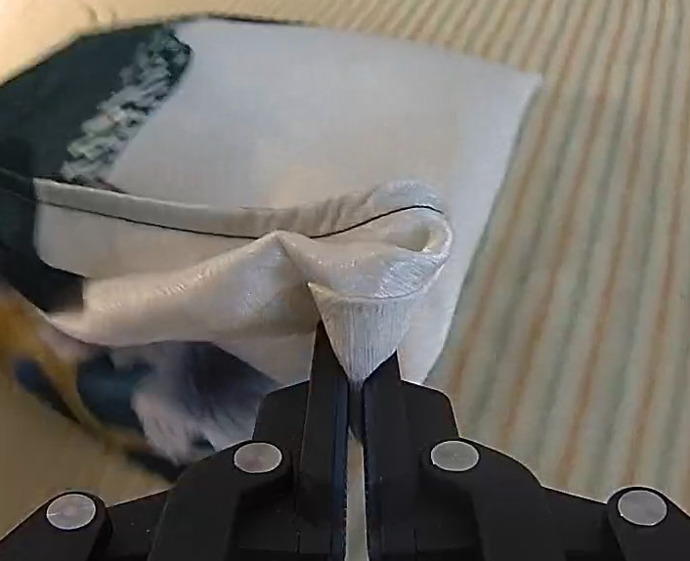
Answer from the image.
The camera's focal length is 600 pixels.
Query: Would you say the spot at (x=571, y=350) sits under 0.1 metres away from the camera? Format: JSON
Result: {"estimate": false}
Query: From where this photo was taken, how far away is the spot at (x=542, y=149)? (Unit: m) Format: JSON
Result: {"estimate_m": 0.219}
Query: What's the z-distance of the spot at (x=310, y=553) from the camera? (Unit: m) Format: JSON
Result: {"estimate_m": 0.071}
